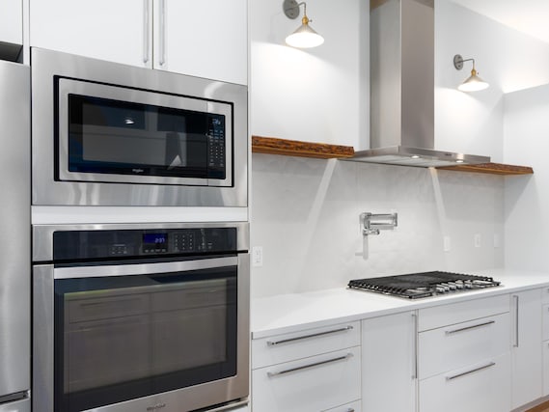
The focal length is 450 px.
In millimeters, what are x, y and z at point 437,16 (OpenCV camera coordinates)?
(1205, -1397, 3305)

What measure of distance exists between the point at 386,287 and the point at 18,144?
6.34ft

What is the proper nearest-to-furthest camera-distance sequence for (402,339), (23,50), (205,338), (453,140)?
(23,50), (205,338), (402,339), (453,140)

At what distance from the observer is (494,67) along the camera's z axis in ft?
12.2

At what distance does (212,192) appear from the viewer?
1602 mm

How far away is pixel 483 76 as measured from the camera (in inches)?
144

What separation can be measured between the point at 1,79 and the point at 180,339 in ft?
3.08

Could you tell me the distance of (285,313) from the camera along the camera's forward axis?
2.10m

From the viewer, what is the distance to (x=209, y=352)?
159cm

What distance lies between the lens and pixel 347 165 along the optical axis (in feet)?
9.33

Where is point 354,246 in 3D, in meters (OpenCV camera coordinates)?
(0.51, 0.26, 2.87)

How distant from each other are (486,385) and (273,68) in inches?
87.7

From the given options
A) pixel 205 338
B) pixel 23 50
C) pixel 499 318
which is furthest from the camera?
pixel 499 318

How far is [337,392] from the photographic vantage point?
1.98 m

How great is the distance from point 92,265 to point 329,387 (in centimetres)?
116

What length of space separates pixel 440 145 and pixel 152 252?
8.42 ft

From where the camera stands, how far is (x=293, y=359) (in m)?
1.87

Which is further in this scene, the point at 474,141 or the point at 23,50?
the point at 474,141

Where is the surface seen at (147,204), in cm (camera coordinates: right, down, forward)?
(-41, -1, 148)

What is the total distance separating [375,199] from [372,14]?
1198mm

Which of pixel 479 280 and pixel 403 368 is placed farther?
pixel 479 280

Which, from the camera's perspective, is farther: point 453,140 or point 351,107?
point 453,140

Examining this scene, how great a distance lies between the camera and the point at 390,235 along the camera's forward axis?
3.05m
